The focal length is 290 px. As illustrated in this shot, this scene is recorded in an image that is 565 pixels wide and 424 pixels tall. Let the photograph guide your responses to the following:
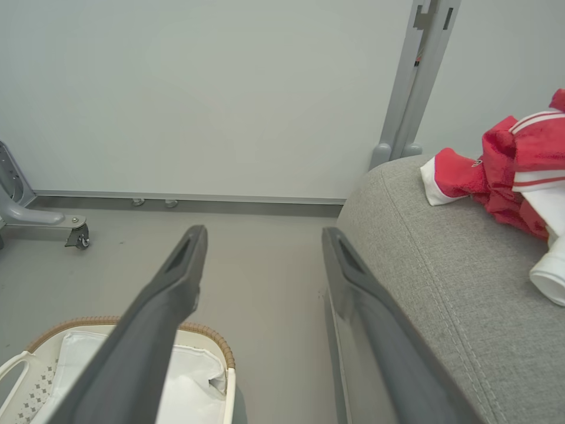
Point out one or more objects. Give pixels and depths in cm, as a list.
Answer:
- seat [442, 259]: 27.2 cm
- shirt [555, 171]: 22.7 cm

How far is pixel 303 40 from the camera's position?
54.4 centimetres

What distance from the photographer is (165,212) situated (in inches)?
32.32

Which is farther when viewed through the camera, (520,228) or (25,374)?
(25,374)

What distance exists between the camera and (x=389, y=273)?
301 mm

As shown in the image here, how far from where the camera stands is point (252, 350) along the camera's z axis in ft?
1.72

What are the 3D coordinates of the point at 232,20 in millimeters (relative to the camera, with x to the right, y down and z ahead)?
(-92, -351, 518)

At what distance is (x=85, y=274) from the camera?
0.63 metres

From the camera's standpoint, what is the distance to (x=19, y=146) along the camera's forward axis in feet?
2.19

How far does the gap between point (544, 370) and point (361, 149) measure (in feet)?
1.82

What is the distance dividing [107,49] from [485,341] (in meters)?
0.72

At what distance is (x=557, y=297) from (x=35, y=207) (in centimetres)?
111.7

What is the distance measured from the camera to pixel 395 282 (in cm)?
28.8

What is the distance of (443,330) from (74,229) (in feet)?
2.54

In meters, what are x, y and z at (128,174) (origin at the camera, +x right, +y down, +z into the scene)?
(-0.407, -0.098, 0.725)

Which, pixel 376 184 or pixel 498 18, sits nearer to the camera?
pixel 376 184

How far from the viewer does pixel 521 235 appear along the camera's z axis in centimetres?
26.9

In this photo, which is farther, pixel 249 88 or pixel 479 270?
pixel 249 88
